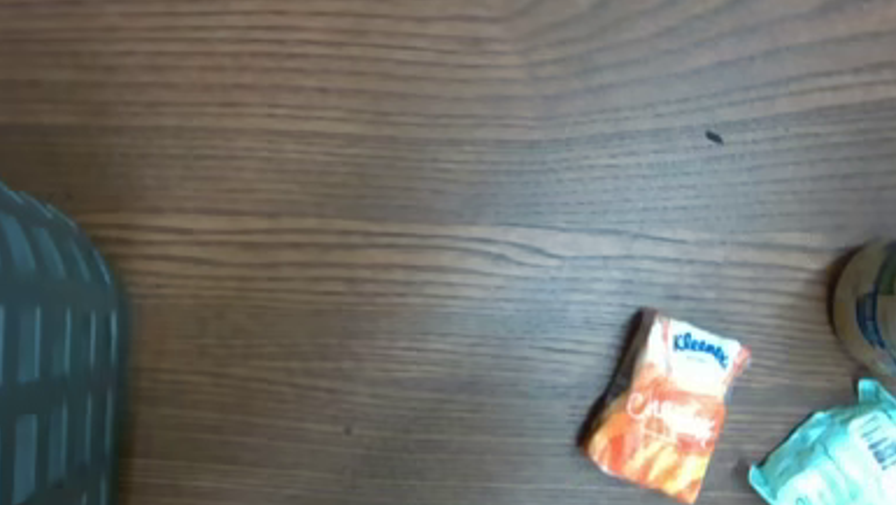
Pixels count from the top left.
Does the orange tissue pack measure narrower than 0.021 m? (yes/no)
No.
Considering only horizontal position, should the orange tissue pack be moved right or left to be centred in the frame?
Left.
